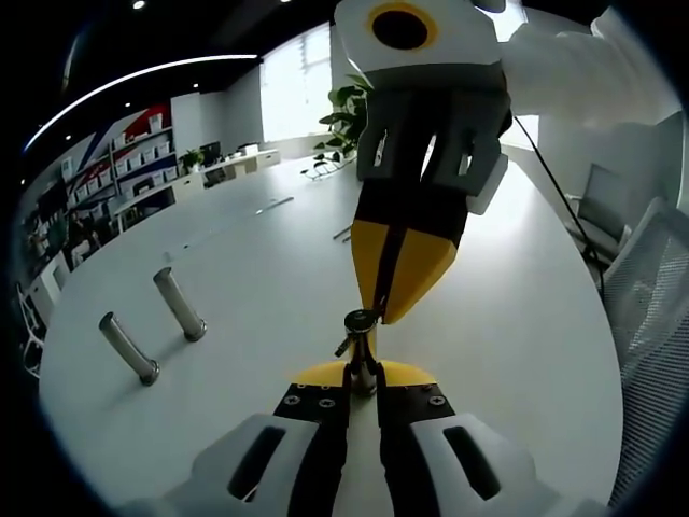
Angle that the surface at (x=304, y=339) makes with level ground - 0 deg
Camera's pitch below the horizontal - 32 deg
